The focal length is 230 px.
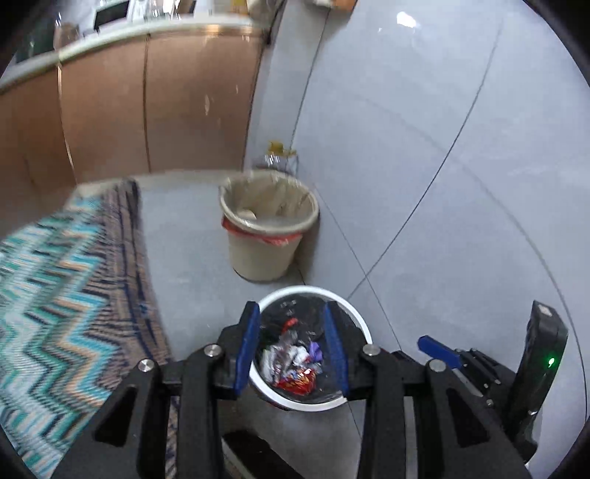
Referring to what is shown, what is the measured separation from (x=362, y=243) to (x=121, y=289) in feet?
1.442

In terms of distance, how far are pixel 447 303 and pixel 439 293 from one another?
0.022 metres

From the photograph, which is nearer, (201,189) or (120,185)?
(120,185)

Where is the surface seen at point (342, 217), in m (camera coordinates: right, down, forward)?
(0.124, -0.073, 0.536)

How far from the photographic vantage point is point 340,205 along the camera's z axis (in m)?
0.540

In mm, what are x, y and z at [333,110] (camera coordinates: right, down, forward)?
(110, -364, 515)

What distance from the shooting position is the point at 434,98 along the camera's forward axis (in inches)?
9.38

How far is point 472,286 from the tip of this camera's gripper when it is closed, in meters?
0.264

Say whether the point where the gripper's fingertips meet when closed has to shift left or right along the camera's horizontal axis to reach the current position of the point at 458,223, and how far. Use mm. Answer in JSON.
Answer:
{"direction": "right", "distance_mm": 231}

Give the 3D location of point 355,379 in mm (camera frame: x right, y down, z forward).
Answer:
(22, 46, 68)

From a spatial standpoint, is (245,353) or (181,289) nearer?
(245,353)

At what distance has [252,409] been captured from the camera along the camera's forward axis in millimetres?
470

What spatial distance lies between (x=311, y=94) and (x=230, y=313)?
74.0 cm

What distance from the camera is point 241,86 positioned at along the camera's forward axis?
71.7 centimetres

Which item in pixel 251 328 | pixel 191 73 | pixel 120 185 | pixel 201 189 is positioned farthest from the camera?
pixel 201 189

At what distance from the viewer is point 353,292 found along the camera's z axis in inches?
20.19

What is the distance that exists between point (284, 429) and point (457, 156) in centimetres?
68.2

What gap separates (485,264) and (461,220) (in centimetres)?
7.0

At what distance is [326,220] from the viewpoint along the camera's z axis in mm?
614

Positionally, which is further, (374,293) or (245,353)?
(374,293)

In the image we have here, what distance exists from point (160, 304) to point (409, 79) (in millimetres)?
836

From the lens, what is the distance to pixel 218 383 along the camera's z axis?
65 millimetres

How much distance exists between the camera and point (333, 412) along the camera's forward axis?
0.504 m

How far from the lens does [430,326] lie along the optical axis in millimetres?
300

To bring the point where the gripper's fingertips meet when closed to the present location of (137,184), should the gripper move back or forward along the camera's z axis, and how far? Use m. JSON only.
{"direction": "forward", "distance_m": 0.100}

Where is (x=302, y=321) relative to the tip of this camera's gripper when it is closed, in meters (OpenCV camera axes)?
(0.026, 0.133, 0.364)

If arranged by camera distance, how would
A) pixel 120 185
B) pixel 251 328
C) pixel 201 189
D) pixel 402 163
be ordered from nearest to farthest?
pixel 251 328, pixel 120 185, pixel 402 163, pixel 201 189
